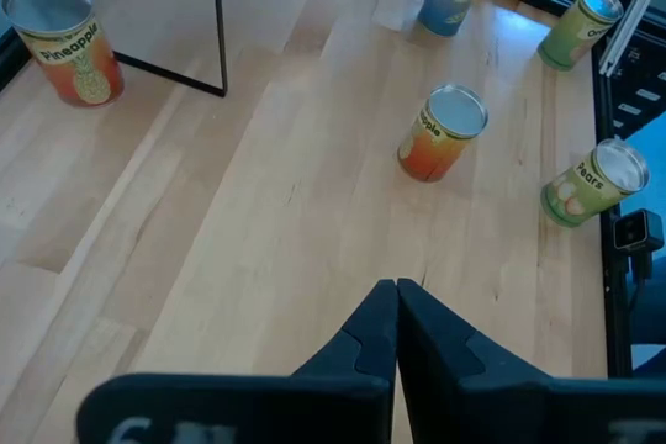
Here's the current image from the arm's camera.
Q1. Reading the scene right to left like a line of text, which comes first, the green-labelled can located at (611, 174) or the orange can located at (452, 121)?
A1. the green-labelled can

Q2. Of the two sideways gaps around the green-labelled can located at (611, 174), is the gap to the left border the smaller one?
A2. no

